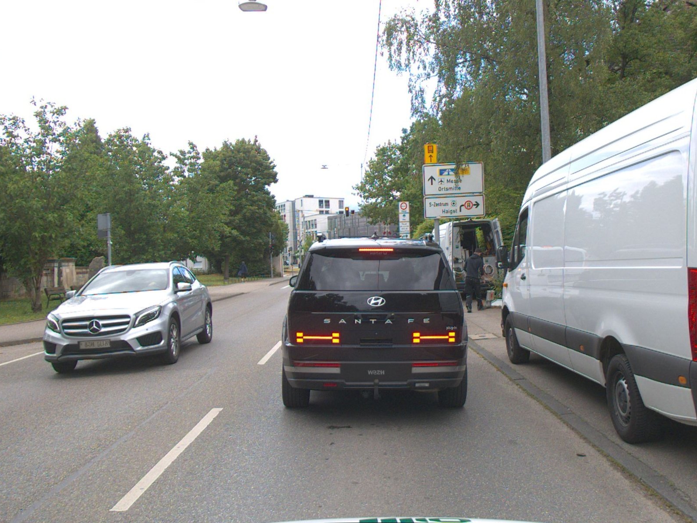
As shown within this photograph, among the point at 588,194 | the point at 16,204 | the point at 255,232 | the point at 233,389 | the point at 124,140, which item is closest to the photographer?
the point at 588,194

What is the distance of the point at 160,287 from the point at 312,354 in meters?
6.07

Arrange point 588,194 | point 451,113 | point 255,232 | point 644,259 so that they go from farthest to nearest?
point 255,232 → point 451,113 → point 588,194 → point 644,259

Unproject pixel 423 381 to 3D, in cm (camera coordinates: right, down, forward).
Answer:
(68, 105, 640)

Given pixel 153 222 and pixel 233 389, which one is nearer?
pixel 233 389

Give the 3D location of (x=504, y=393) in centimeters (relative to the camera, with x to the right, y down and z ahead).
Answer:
(178, 144, 798)

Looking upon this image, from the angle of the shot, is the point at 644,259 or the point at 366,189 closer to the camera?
the point at 644,259

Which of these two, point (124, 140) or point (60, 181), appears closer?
point (60, 181)

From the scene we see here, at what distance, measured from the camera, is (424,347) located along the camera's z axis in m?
6.42

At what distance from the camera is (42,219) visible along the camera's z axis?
2334 centimetres

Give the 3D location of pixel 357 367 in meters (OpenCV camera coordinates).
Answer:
(0.08, 0.93, 6.50)

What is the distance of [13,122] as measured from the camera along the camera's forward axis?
21.7 m

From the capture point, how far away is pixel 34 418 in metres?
7.34

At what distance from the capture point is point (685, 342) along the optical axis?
4614mm

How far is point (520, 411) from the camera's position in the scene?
23.1 feet

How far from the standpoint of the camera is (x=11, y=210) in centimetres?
2249

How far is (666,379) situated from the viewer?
493 cm

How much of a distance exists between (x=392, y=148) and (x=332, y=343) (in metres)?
58.0

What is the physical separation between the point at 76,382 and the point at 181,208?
24310mm

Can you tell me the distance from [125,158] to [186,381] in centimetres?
2489

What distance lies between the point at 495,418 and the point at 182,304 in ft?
20.2

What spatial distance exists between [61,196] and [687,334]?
21040mm

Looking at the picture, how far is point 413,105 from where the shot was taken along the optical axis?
24.0 meters
